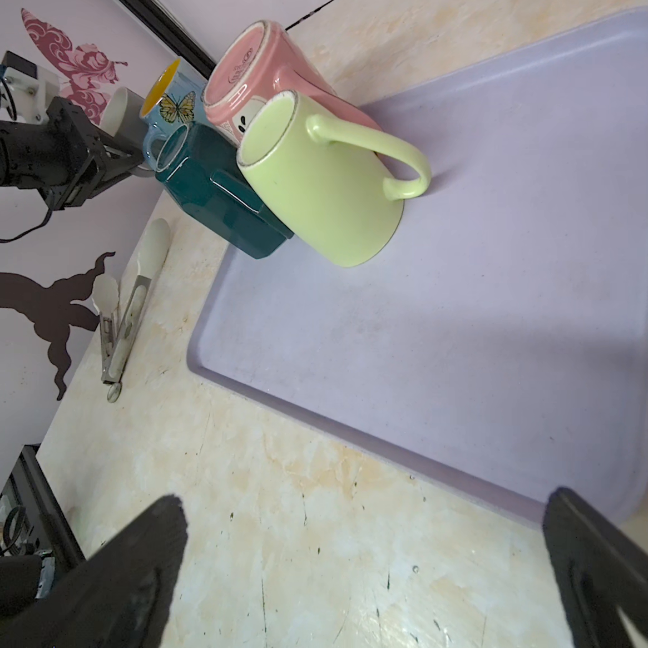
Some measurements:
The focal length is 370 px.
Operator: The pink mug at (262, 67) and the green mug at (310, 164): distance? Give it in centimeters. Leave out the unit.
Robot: 8.8
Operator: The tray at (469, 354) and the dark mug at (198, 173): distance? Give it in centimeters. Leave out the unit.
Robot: 25.1
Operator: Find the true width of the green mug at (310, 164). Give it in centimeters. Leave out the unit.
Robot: 7.7
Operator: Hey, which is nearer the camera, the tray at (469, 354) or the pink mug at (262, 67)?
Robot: tray
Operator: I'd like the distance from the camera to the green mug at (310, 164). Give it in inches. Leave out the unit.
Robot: 9.1
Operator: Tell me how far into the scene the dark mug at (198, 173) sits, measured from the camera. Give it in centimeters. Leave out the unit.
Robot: 30.7
